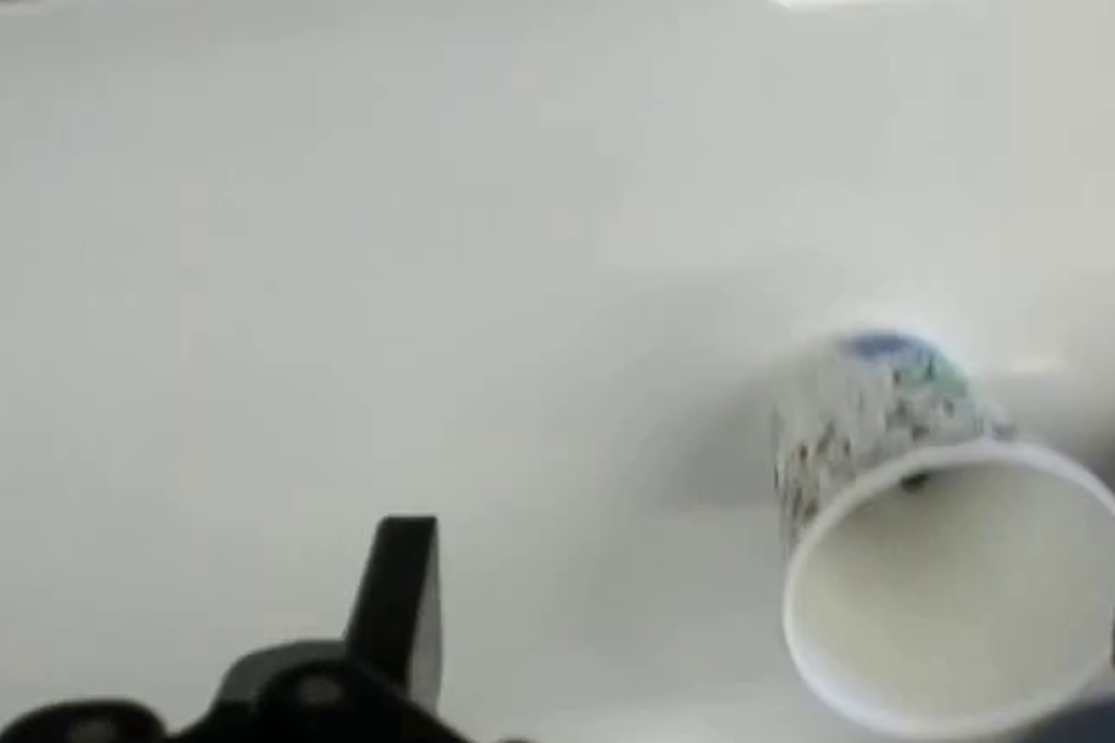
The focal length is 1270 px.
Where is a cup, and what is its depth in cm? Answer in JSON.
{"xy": [952, 526], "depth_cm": 36.8}
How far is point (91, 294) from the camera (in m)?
0.401
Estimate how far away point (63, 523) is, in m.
0.440
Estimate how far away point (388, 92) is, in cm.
37.2
